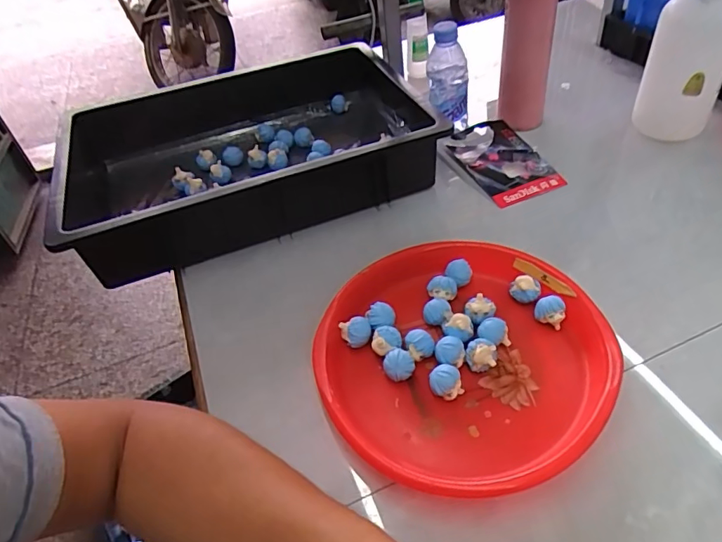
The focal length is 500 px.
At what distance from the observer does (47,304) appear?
160.8 centimetres

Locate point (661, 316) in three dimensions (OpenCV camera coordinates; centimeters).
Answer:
(28.8, 4.4, 47.0)

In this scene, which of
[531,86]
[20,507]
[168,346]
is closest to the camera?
[20,507]

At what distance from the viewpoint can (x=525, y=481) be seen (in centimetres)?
35.3

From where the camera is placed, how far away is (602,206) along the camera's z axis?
588 millimetres

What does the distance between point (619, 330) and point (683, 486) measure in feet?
0.467

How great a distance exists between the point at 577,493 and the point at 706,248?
1.055 ft

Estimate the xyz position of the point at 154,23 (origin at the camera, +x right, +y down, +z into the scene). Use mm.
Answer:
(-899, -1079, 2203)

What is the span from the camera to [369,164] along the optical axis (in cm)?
56.6

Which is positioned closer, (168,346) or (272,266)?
(272,266)

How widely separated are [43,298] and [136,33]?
4.677 ft

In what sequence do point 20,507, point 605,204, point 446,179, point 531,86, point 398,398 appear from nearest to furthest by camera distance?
point 20,507 → point 398,398 → point 605,204 → point 531,86 → point 446,179

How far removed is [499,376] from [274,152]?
42.5 centimetres

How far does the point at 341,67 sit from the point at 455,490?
61.2 cm

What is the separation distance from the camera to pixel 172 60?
2.289m

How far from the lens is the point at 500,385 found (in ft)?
1.430

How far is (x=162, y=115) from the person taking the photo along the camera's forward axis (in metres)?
0.733

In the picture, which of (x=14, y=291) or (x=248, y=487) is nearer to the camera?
(x=248, y=487)

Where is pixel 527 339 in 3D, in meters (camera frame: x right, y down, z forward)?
(0.157, 0.065, 0.468)

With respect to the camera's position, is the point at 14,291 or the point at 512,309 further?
the point at 14,291

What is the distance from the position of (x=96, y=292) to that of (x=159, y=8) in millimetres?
1273

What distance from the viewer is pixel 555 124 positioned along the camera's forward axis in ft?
2.340

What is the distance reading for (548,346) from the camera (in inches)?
18.04
